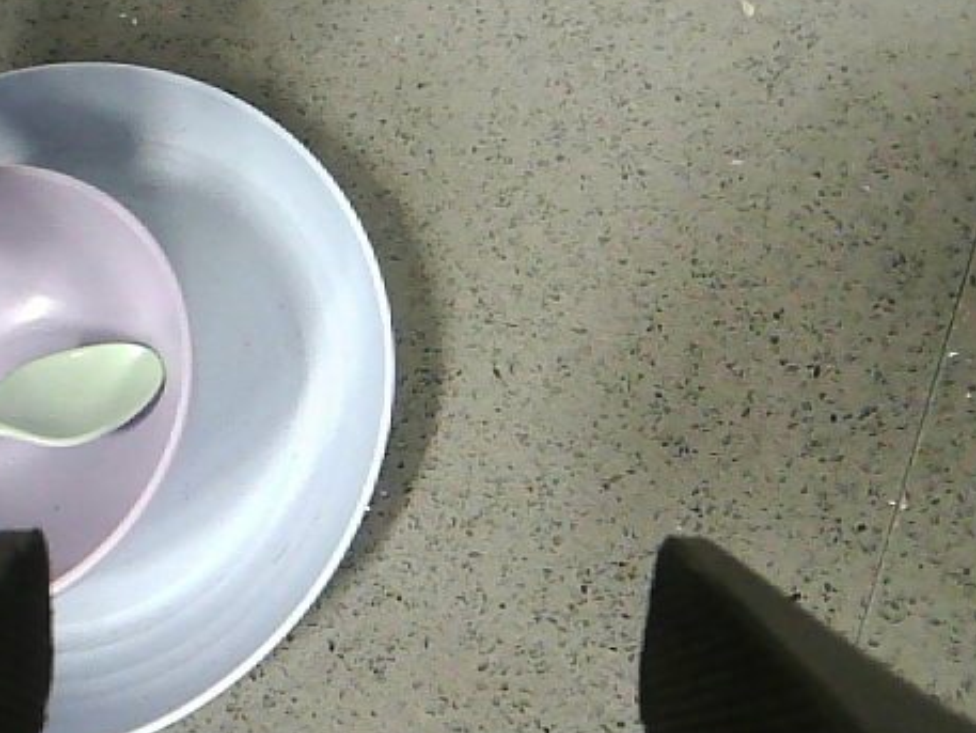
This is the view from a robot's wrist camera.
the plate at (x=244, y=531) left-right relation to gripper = left
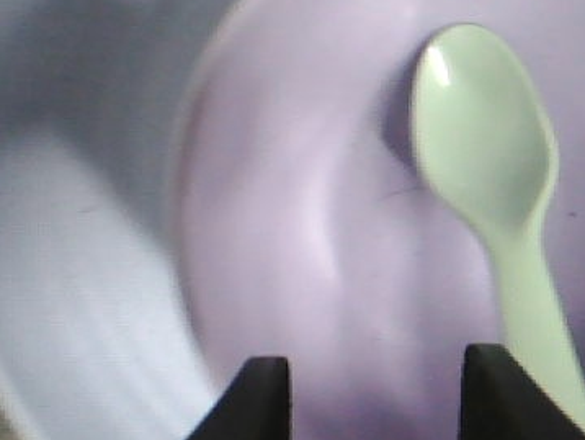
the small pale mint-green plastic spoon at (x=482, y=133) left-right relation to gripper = right
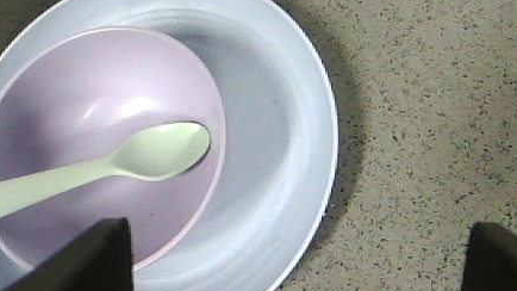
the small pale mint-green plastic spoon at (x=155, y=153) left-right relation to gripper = left
